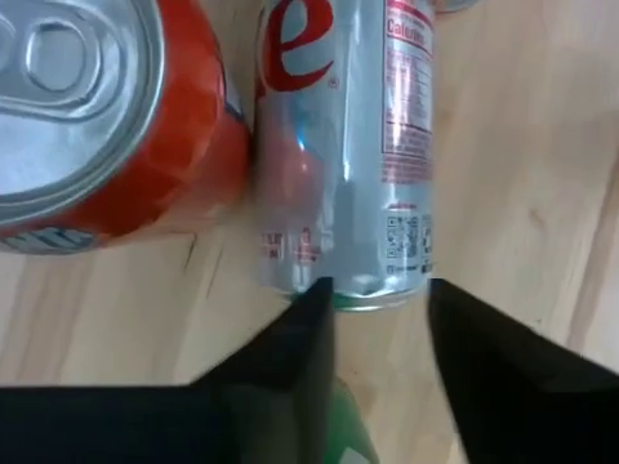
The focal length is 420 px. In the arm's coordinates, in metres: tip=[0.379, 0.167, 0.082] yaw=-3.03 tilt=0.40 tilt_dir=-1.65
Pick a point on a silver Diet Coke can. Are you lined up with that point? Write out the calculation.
Silver Diet Coke can: at (355, 154)
Spot straight below the gripper: (381, 291)
Offset right in the picture ≈ -0.008 m
Offset up in the picture ≈ 0.041 m
Picture right, in the arm's axes = (cos(yaw), sin(yaw)) = (cos(-3.03), sin(-3.03)) = (-0.994, -0.111)
Picture up, in the arm's axes = (-sin(yaw), cos(yaw)) = (0.111, -0.994)
Move = offset right × picture right + offset up × picture up = -0.008 × (-0.994, -0.111) + 0.041 × (0.111, -0.994) = (0.013, -0.040) m
Target = tip + move = (0.379, 0.167) + (0.013, -0.040) = (0.392, 0.127) m
Length of the move = √(0.013² + (-0.040)²) = 0.042 m
Lined up (within 0.02 m)? 0.042 ≥ 0.02, so no
